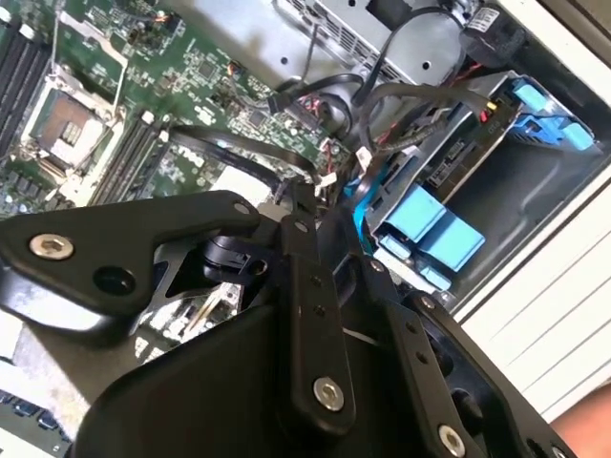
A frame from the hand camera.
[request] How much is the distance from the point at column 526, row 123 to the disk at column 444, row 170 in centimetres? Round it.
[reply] 7
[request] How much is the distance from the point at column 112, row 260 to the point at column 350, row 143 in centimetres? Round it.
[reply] 29
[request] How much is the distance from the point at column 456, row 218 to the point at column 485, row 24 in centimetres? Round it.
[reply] 10
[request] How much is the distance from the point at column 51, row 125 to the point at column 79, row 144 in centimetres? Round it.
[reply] 3
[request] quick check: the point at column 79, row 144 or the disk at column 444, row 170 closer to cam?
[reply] disk at column 444, row 170
